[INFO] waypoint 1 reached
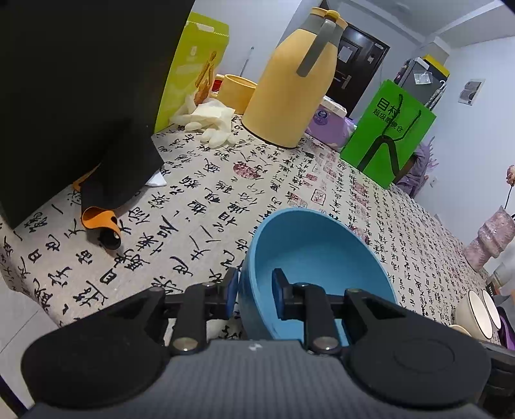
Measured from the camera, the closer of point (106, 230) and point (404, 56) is point (106, 230).
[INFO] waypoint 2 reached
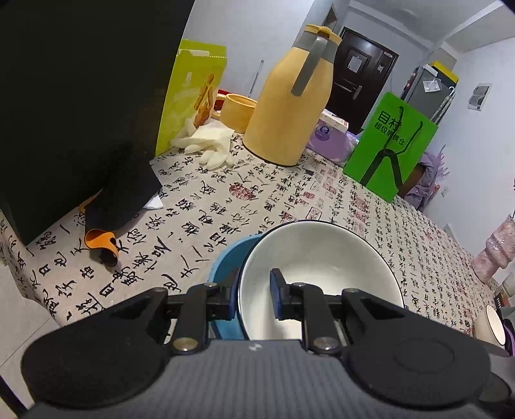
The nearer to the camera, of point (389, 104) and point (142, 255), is point (142, 255).
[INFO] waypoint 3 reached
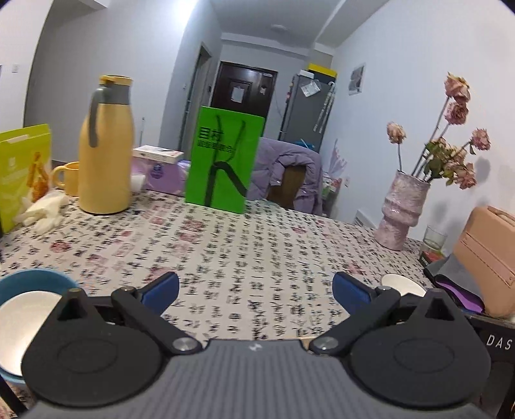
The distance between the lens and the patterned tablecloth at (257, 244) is 545 mm.
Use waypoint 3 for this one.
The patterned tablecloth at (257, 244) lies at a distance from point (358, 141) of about 1813 mm.
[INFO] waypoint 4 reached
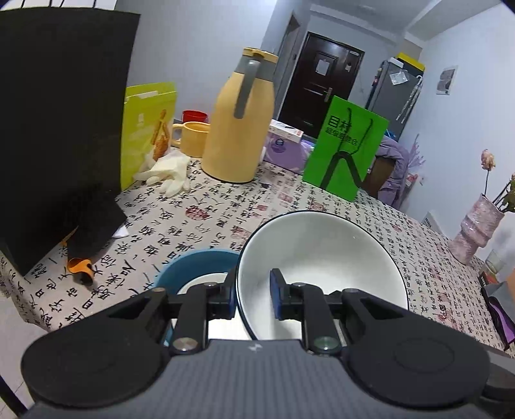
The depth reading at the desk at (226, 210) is 480 mm.
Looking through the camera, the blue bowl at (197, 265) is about 272 mm away.
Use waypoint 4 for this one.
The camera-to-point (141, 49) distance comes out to 2610 mm.
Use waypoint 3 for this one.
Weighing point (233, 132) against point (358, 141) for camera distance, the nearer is point (233, 132).
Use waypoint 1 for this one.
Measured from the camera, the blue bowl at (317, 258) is 218 mm away.
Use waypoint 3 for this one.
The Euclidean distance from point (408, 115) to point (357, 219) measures 842 mm.
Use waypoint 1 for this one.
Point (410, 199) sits 723 mm from the camera.
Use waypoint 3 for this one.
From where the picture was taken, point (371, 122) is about 1718 mm away.
